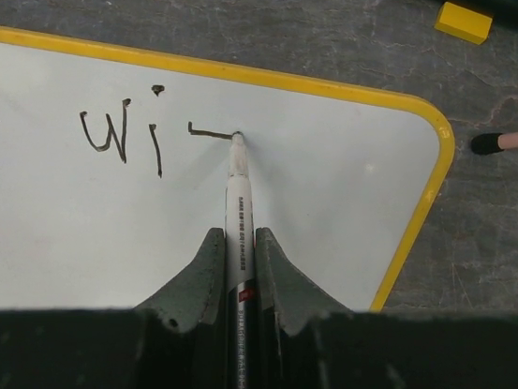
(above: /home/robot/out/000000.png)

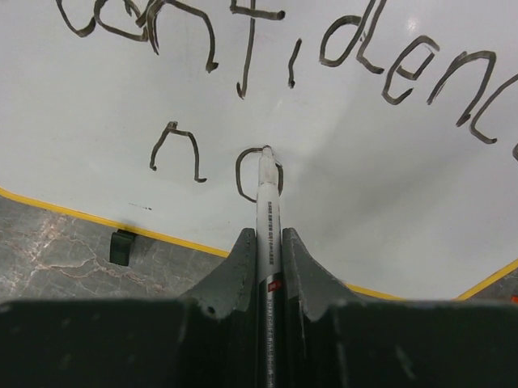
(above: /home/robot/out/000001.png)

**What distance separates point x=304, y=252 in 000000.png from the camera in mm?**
219

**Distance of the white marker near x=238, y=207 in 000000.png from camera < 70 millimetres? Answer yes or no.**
no

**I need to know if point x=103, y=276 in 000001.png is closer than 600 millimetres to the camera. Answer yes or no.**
yes

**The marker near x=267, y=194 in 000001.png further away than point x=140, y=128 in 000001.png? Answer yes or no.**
no

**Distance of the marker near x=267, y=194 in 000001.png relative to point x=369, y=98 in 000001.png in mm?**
62

